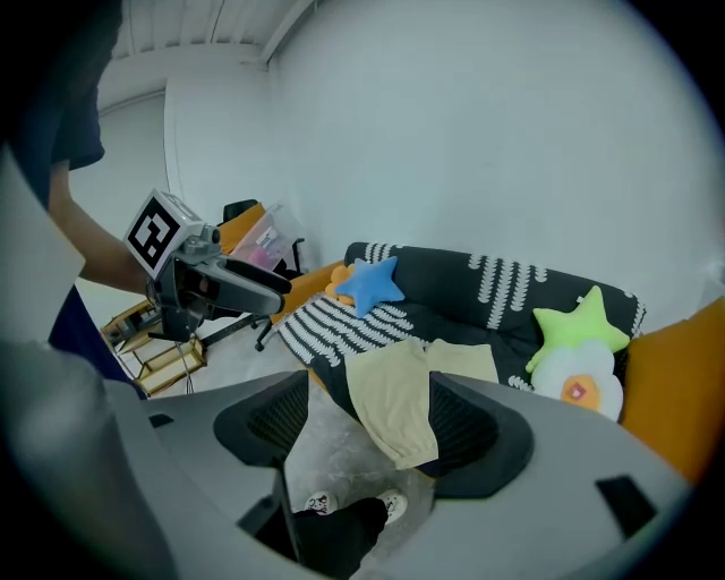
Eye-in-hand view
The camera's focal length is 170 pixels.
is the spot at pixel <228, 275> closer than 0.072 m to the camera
No.
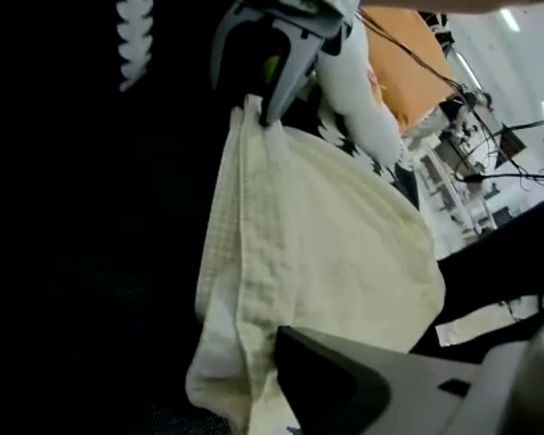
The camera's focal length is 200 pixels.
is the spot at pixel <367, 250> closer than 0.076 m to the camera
No.
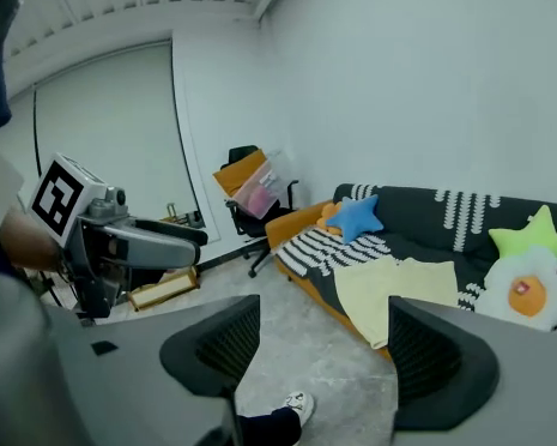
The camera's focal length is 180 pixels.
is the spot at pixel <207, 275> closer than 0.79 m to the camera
No.
